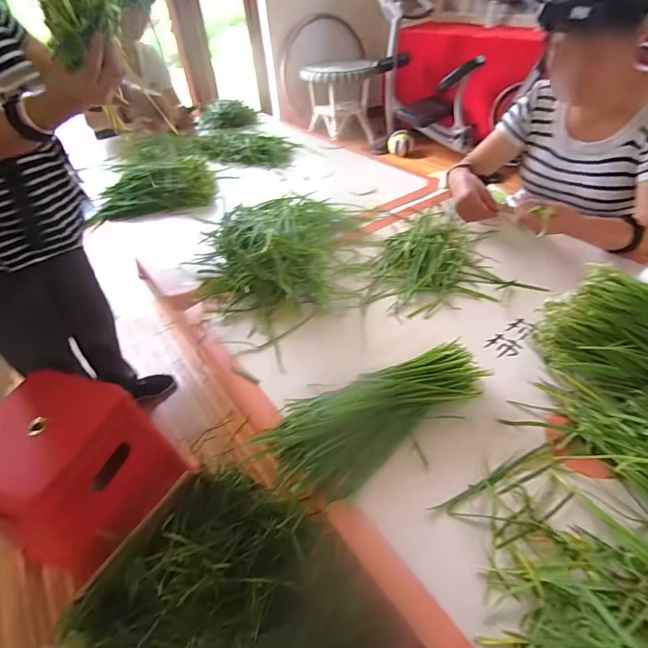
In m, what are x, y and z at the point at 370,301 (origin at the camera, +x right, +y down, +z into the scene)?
(0.085, -0.042, 0.726)

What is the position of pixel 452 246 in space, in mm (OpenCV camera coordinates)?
(271, -164, 829)

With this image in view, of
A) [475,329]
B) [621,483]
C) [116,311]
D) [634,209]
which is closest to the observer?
[621,483]

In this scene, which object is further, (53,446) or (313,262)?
(53,446)

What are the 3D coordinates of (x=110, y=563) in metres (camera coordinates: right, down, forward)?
(-0.423, 0.474, 0.811)

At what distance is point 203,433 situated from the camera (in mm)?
1389

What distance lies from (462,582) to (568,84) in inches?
37.95

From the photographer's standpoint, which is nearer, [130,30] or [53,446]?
[53,446]

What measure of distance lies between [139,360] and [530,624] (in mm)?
1566

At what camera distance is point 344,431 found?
50.4 cm

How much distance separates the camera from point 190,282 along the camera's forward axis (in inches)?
31.37

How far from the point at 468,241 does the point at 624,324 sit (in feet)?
1.242

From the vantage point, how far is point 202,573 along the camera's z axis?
81.4 centimetres

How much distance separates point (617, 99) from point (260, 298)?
0.845 metres

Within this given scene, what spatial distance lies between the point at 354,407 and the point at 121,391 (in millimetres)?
715

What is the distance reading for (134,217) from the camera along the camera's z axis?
1.083 metres

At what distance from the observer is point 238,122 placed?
1.622 metres

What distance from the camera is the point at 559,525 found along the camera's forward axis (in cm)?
44.1

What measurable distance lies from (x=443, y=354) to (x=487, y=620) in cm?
29.6

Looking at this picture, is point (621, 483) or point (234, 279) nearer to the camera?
point (621, 483)

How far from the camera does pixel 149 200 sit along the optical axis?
106.8 centimetres

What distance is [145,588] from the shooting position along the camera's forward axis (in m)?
0.827

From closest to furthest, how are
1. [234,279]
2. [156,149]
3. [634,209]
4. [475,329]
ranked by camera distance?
[475,329] → [234,279] → [634,209] → [156,149]
